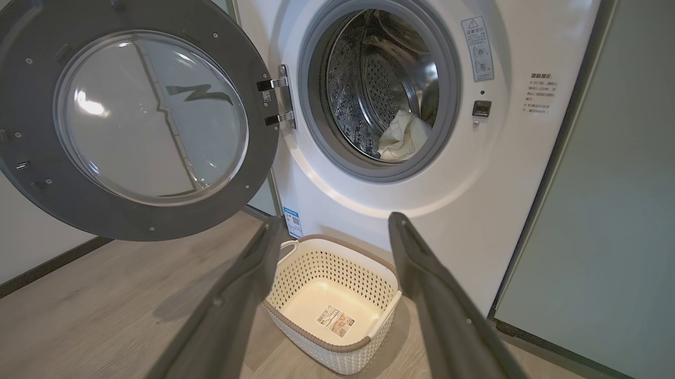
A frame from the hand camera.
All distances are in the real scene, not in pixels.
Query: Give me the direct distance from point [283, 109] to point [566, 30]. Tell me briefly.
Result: The straight-line distance between point [283, 109] and point [566, 30] is 48.9 cm.
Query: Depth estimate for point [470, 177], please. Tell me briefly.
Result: The depth of point [470, 177] is 41.7 cm.
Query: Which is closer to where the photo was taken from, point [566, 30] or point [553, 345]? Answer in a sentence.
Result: The nearer to the camera, of point [566, 30] and point [553, 345], is point [566, 30].
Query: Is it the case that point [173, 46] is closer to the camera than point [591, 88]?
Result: Nope
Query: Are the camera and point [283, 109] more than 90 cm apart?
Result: Nope
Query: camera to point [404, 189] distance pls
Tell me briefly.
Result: Point [404, 189] lies at roughly 51.8 cm from the camera.
